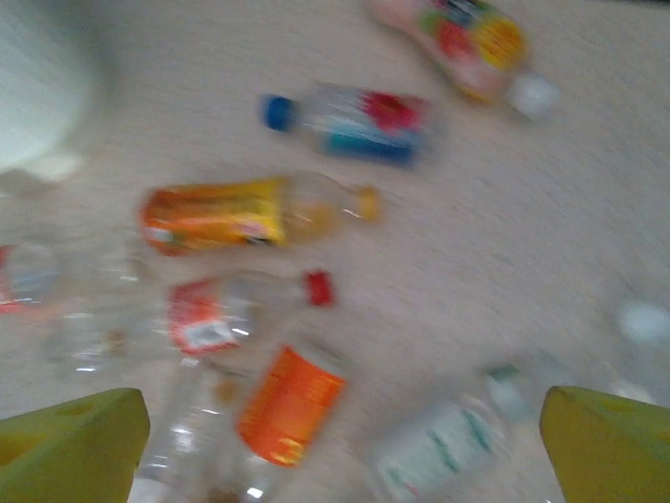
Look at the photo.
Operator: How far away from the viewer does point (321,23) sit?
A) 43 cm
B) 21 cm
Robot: A
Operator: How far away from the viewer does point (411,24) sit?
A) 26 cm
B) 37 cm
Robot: B
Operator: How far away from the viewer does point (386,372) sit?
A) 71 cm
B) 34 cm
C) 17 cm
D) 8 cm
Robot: B
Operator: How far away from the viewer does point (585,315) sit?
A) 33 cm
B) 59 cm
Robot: A
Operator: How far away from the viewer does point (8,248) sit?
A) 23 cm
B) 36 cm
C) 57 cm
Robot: B
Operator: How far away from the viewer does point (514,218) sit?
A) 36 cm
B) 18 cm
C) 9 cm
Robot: A
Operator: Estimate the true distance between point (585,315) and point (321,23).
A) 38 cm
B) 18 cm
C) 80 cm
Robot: A
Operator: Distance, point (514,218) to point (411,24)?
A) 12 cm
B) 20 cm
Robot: B
